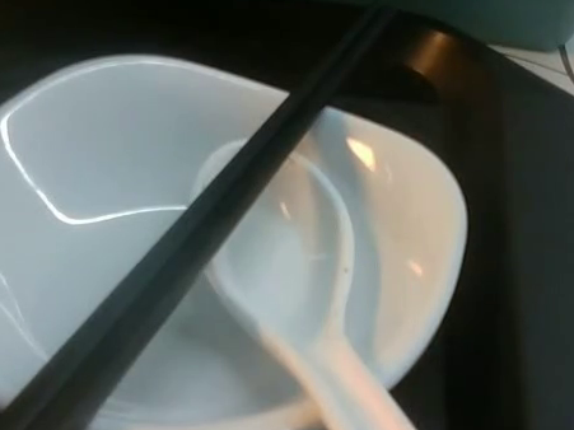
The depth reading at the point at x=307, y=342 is 24.4 centimetres.
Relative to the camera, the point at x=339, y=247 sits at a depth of 28.4 centimetres.
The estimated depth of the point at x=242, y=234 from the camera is 29.1 centimetres.
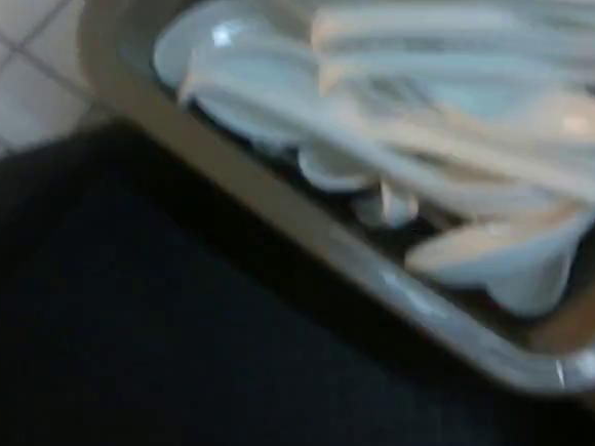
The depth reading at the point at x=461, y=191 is 32.1 centimetres.
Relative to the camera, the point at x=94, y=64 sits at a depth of 32.9 centimetres.
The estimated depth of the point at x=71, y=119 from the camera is 41.7 centimetres.
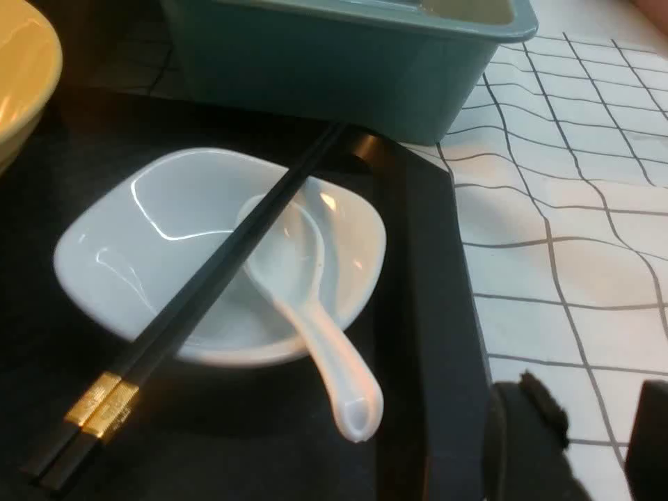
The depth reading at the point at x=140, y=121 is 38.8 centimetres.
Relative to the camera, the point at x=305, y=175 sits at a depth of 31.6 centimetres.
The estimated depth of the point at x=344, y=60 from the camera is 36.6 centimetres.
